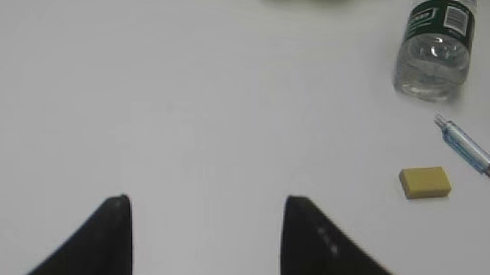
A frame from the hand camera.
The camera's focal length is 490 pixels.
Could the gripper sweep through the whole left half of the photo and hit the pen @ (456, 138)?
no
Would cropping away the right half of the photo leave the bottle @ (431, 63) in it?
no
Of left or right, which half of the picture lacks the bottle @ (431, 63)?
left
